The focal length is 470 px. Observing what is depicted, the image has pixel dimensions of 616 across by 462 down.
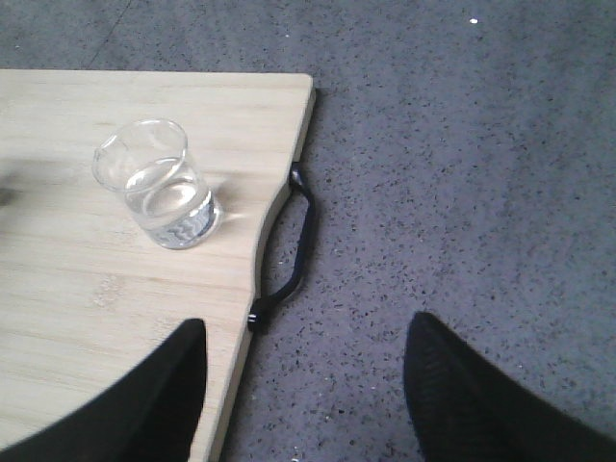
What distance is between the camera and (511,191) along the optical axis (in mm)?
282

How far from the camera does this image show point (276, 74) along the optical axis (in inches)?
13.69

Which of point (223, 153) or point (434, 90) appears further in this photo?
point (434, 90)

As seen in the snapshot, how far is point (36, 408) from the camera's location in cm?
23.1

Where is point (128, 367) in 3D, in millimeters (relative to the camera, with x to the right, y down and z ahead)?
(-91, 73, 236)

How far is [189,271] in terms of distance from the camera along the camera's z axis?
263 millimetres

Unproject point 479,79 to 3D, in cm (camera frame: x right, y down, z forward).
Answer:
(12.0, -10.1, 34.0)

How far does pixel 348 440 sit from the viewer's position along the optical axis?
8.60 inches

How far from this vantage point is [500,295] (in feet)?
0.81

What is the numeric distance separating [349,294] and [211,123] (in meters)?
0.16

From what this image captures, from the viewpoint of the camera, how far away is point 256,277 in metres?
0.26

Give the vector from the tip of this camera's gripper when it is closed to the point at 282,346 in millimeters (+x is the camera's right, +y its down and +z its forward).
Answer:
(-16, 34, 131)

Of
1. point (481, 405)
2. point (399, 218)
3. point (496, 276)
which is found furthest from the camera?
point (399, 218)

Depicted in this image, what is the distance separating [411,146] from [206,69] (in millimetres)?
189

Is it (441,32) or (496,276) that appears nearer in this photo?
(496,276)

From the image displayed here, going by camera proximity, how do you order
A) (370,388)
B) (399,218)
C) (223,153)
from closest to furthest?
(370,388) → (399,218) → (223,153)

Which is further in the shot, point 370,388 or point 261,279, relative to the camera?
point 261,279

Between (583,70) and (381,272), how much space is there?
0.21 metres

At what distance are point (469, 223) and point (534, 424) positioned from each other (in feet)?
0.70

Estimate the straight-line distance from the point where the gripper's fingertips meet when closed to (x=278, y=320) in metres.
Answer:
0.14

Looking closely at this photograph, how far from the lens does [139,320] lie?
25.0cm

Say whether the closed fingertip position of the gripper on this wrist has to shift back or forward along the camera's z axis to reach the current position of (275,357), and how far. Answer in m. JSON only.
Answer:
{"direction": "forward", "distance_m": 0.128}

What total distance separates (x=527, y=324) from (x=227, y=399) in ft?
0.50

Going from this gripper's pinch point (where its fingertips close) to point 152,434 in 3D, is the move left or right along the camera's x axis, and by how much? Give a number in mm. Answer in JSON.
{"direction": "left", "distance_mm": 26}

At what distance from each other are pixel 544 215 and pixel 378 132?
0.12 m

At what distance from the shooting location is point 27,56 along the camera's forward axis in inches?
17.45

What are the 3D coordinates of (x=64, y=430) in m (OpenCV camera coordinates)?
(-0.036, 0.030, 0.069)
